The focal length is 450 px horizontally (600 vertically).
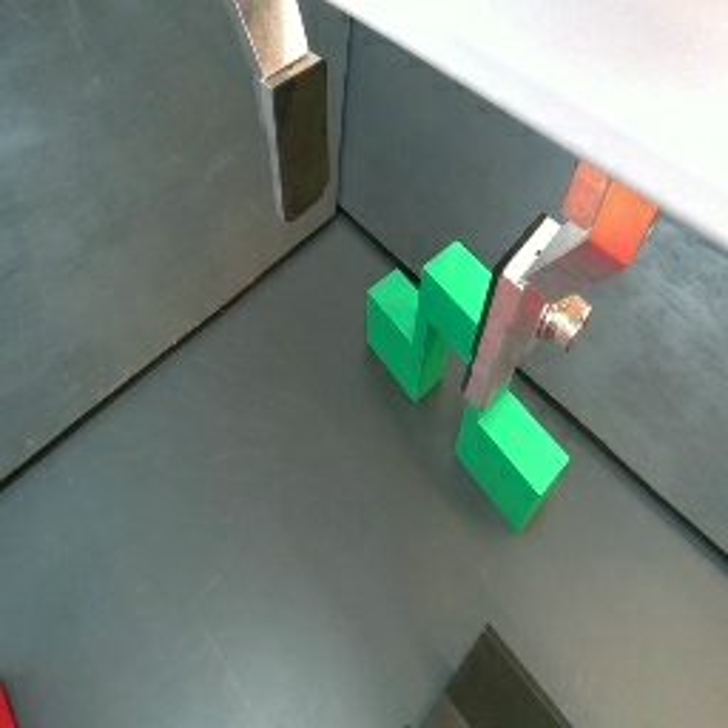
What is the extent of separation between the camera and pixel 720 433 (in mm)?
286

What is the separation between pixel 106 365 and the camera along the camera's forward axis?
33.1cm

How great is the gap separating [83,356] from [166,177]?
0.394 ft

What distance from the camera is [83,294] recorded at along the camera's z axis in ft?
1.046

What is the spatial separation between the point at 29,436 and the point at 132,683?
0.151 metres

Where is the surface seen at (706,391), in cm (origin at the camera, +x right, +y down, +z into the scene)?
(23.1, 1.2, 29.0)

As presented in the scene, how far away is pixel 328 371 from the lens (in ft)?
1.176

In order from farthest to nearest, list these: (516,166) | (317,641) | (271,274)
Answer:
(271,274) → (516,166) → (317,641)

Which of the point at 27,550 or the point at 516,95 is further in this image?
the point at 27,550

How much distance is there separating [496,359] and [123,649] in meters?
0.259

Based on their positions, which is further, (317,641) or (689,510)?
(689,510)

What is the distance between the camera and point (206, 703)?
0.250 meters

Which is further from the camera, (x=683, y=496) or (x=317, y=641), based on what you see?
(x=683, y=496)

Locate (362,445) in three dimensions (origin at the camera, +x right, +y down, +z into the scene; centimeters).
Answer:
(0.5, 4.3, 32.8)

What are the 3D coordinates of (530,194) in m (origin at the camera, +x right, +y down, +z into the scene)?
(0.136, -0.101, 0.346)

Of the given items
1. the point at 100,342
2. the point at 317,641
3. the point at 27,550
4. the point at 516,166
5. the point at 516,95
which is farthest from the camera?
the point at 516,166

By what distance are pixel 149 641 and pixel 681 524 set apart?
352 millimetres

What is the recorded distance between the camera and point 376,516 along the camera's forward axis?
30.3cm

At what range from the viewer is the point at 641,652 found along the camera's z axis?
26.6 cm

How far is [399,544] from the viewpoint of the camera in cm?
29.5

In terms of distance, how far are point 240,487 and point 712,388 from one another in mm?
320

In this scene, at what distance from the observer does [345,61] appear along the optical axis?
17.13 inches

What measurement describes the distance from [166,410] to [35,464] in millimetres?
92
